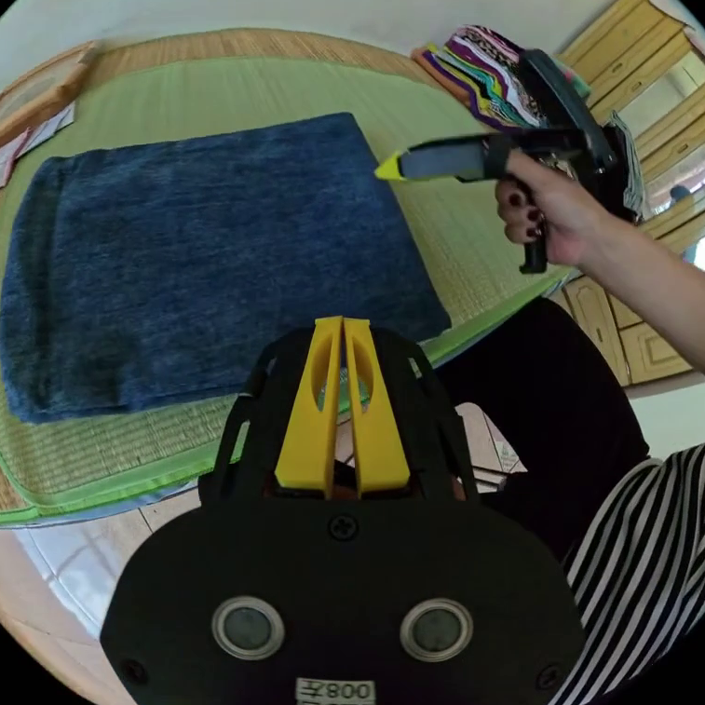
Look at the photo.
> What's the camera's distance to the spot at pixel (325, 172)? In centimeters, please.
35.3 cm.
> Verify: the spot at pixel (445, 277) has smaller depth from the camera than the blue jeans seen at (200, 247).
No.
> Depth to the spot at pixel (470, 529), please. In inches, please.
2.0 in.
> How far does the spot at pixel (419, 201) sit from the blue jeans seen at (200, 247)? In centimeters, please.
43.1 cm.
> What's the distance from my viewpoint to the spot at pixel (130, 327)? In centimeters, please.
22.9 cm.
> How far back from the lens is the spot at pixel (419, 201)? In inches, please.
18.9 in.
